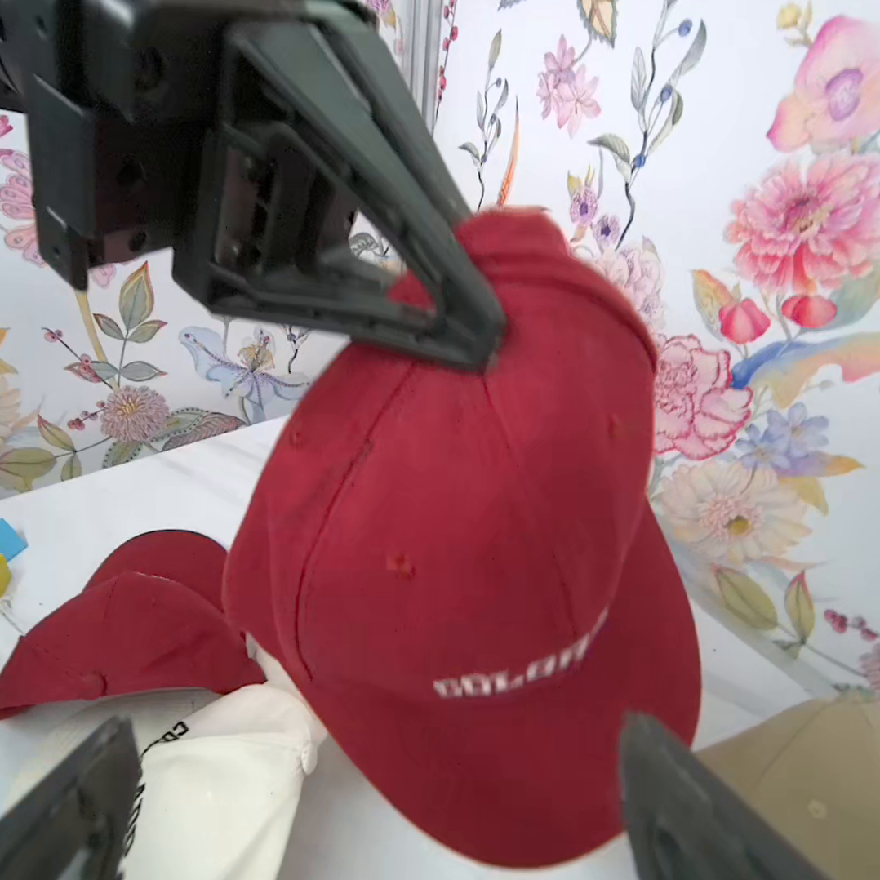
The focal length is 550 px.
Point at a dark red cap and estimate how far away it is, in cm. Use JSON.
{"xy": [452, 575], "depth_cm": 13.2}
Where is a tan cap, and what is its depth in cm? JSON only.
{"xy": [828, 770], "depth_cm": 32.6}
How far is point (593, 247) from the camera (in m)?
0.617
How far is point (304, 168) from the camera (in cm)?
12.9
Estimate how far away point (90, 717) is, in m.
0.422
